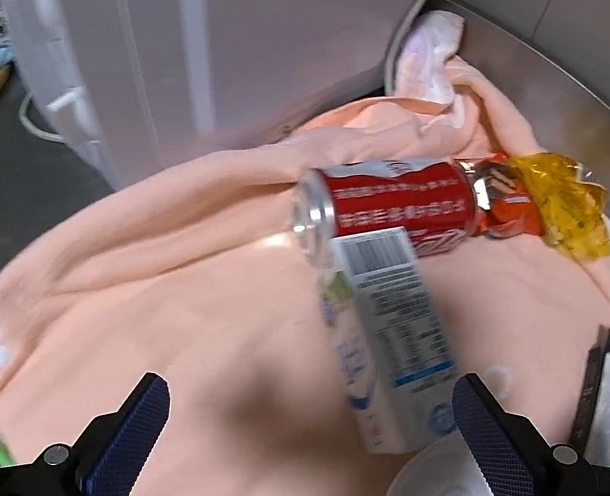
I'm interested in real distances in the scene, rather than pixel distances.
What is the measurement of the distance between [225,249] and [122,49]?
0.14m

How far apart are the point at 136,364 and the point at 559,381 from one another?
11.49 inches

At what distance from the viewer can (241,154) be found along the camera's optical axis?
217 mm

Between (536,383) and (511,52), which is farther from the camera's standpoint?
(511,52)

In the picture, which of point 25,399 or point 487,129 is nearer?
point 25,399

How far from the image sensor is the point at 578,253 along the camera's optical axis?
0.26 m

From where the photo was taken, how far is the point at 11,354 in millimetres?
175

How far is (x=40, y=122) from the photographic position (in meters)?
0.30

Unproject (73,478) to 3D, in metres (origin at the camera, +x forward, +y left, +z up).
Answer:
(0.057, 0.052, -0.050)

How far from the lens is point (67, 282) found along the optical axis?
195 millimetres

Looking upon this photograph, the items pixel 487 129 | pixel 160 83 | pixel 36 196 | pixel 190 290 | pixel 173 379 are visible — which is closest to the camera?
pixel 160 83

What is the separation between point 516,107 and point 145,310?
1.232ft

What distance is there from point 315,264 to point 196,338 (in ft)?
0.28

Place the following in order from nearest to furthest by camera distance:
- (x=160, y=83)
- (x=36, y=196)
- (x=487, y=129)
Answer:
(x=160, y=83) → (x=36, y=196) → (x=487, y=129)

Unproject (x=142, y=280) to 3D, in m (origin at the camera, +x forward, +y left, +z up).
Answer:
(0.221, 0.105, -0.020)

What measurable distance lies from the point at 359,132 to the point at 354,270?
0.13 m

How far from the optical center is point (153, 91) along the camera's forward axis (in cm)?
16.7

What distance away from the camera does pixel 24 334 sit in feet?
0.60

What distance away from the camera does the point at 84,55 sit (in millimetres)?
125

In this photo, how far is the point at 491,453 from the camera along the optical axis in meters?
0.08

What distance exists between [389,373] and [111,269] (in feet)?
0.57

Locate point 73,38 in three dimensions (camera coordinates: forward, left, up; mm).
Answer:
(114, 98, 91)

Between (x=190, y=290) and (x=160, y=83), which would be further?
(x=190, y=290)
